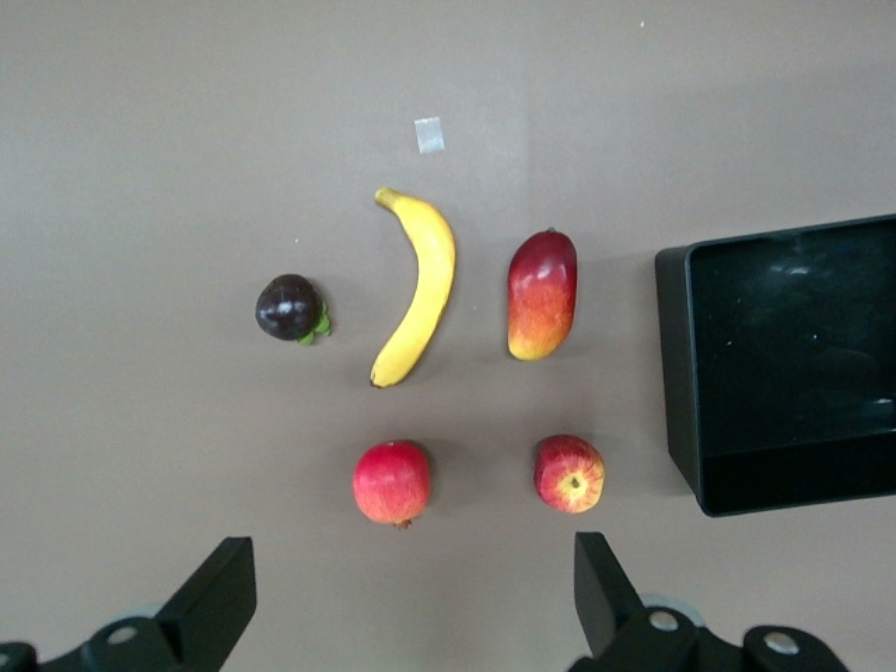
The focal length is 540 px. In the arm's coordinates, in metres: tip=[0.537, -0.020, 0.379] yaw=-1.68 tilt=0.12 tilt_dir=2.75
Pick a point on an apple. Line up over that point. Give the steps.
Apple: pixel (567, 462)
Going straight down, the gripper lands at: (454, 327)
Error right in the picture ≈ 0.105 m
Error up in the picture ≈ -0.119 m
Picture right, in the arm's axes = (cos(yaw), sin(yaw)) = (cos(-1.68), sin(-1.68)) = (-0.109, -0.994)
Picture up, in the arm's axes = (-sin(yaw), cos(yaw)) = (0.994, -0.109)
Move = error right × picture right + error up × picture up = 0.105 × (-0.109, -0.994) + (-0.119) × (0.994, -0.109) = (-0.130, -0.091) m
Goal = tip + move = (0.537, -0.020) + (-0.130, -0.091) = (0.407, -0.111) m
Distance to move = √((-0.130)² + (-0.091)²) = 0.159 m
Lined up before the move (within 0.02 m)? 0.159 ≥ 0.02, so no
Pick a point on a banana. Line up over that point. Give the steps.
Banana: pixel (427, 230)
Going straight down, the gripper lands at: (454, 327)
Error right in the picture ≈ -0.022 m
Error up in the picture ≈ 0.095 m
Picture right, in the arm's axes = (cos(yaw), sin(yaw)) = (cos(-1.68), sin(-1.68)) = (-0.109, -0.994)
Picture up, in the arm's axes = (-sin(yaw), cos(yaw)) = (0.994, -0.109)
Move = error right × picture right + error up × picture up = -0.022 × (-0.109, -0.994) + 0.095 × (0.994, -0.109) = (0.097, 0.012) m
Goal = tip + move = (0.537, -0.020) + (0.097, 0.012) = (0.634, -0.008) m
Distance to move = √(0.097² + 0.012²) = 0.098 m
Lined up before the move (within 0.02 m)? 0.098 ≥ 0.02, so no
